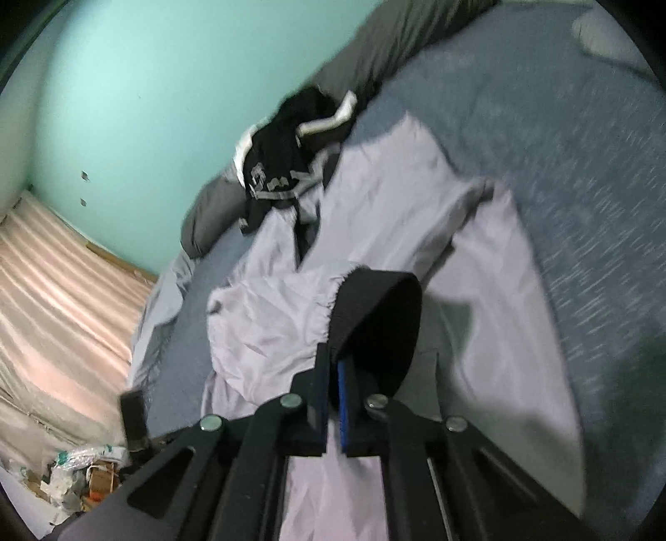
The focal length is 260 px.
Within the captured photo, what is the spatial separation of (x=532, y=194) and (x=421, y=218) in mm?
105

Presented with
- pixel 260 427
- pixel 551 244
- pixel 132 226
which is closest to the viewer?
pixel 260 427

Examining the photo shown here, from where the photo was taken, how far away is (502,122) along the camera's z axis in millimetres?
206

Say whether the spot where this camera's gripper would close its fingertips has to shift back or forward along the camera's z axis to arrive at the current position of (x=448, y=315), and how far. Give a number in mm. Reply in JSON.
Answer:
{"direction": "forward", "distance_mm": 40}

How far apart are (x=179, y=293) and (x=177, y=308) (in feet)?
0.319

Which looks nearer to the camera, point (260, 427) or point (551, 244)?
point (260, 427)

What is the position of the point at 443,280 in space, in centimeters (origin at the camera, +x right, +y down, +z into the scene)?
(8.6, -0.4, 18.8)

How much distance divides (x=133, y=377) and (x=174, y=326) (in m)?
0.354

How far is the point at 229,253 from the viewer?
842 mm

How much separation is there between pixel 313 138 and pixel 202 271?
842 millimetres

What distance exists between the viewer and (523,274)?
12.5 centimetres

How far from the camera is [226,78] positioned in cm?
81.3

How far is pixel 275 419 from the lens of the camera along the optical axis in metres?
0.070

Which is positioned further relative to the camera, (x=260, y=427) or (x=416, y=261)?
(x=416, y=261)

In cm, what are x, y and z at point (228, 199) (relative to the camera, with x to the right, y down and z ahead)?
(-43.9, -36.6, 97.3)

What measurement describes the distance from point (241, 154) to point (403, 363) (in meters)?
0.914

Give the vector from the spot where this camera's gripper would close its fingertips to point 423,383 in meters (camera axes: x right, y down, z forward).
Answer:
(0.055, 0.024, 0.014)

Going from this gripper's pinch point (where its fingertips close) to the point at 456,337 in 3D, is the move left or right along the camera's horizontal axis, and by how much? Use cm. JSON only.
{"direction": "right", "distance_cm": 8.1}

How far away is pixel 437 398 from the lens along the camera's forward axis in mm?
140

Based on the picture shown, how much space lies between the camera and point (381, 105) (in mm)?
520

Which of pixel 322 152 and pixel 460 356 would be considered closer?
pixel 460 356

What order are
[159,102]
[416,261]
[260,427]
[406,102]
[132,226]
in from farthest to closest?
[132,226]
[159,102]
[406,102]
[416,261]
[260,427]

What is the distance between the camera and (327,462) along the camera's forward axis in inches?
6.10

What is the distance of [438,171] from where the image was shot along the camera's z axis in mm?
214

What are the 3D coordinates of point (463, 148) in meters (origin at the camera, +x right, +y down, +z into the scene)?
(0.153, -0.162, 0.242)

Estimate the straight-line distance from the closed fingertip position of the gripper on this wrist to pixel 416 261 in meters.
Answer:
0.106

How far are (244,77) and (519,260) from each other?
1.275 metres
